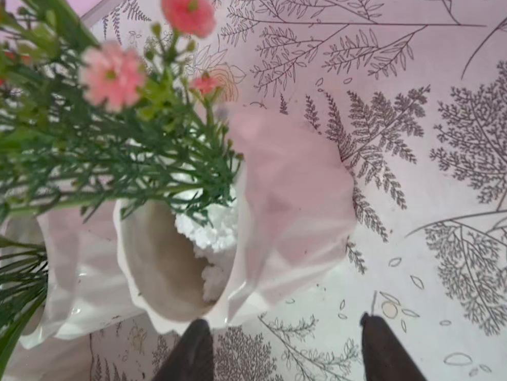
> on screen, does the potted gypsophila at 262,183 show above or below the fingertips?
Above
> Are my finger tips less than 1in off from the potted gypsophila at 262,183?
No
